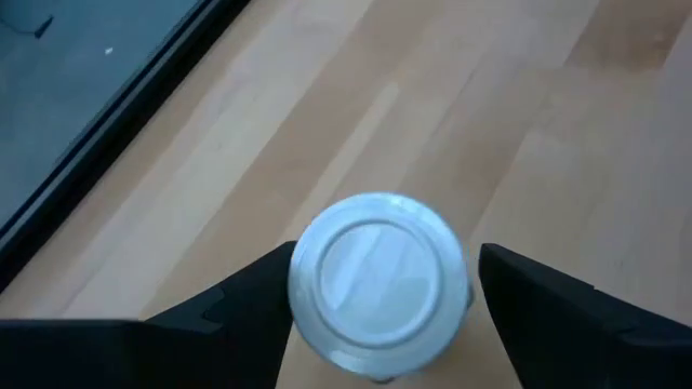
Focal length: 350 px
Work out how far the point at x=172, y=136 is from the camera's viewpoint. In millimetres, please. Leave out the unit.

256

Estimate the distance from the camera to the point at x=137, y=296. In millimetres, please. Leave out the unit.

215

Could you tell me how far apart the point at x=226, y=304 and the point at x=311, y=239 really are in millimetres? Leave out the unit.

30

How much distance lies between the point at x=137, y=296 and the point at x=258, y=250, point to point in millimetres? Leave out the unit.

82

Check which of the point at x=258, y=250 and the point at x=226, y=304 is farther from the camera.

point at x=258, y=250

Need to know the nearer one: the point at x=81, y=178 or the point at x=311, y=239.

point at x=311, y=239

